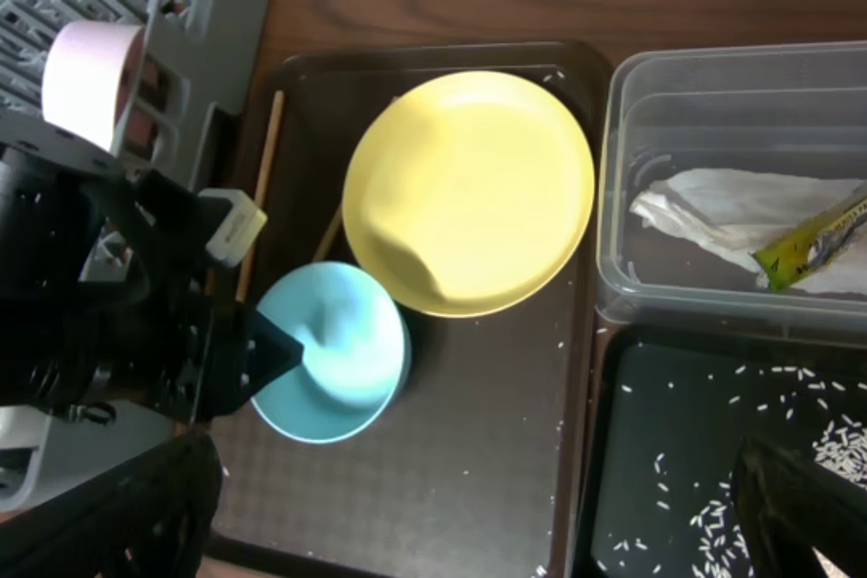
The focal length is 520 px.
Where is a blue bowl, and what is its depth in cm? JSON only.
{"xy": [329, 305], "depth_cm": 39.2}
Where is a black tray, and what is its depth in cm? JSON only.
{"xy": [439, 496], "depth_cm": 35.6}
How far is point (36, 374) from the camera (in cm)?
21.9
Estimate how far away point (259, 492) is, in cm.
38.9
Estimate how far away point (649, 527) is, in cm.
32.2
